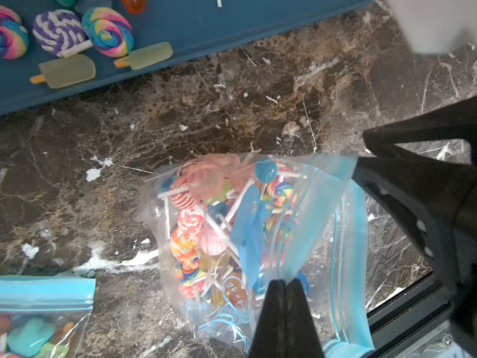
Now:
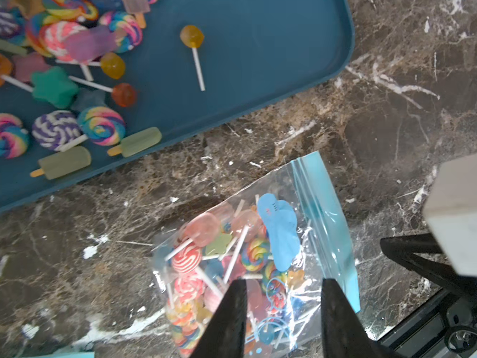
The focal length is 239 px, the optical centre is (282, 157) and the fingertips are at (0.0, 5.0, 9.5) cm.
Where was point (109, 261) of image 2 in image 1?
[113, 186]
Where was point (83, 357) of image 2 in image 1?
[83, 282]
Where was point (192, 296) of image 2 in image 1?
[196, 231]
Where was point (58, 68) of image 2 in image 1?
out of view
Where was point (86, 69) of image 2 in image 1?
out of view
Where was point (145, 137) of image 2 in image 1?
[155, 51]
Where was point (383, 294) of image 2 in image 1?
[396, 253]
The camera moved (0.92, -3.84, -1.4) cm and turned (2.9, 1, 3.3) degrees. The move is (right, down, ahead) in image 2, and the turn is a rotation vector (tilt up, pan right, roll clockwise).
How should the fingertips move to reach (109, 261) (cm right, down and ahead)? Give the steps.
Same point in image 1: (113, 186)
Lens distortion: small, but non-square pixels can throw off triangulation
Depth by eye ≈ 18.0 cm
Right of the camera ≈ -13.1 cm
Down from the camera ≈ 7.3 cm
Offset = (right, down, depth) − fingertips = (-13.1, 7.3, 18.0) − (0.0, 5.0, 9.5) = (-13.1, 2.3, 8.5) cm
Between the fingers? no
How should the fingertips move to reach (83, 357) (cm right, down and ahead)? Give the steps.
Same point in image 1: (83, 282)
Lens distortion: small, but non-square pixels can throw off triangulation
Depth by eye ≈ 17.3 cm
Right of the camera ≈ -14.5 cm
Down from the camera ≈ 13.6 cm
Offset = (right, down, depth) − fingertips = (-14.5, 13.6, 17.3) − (0.0, 5.0, 9.5) = (-14.5, 8.6, 7.8) cm
Between the fingers? no
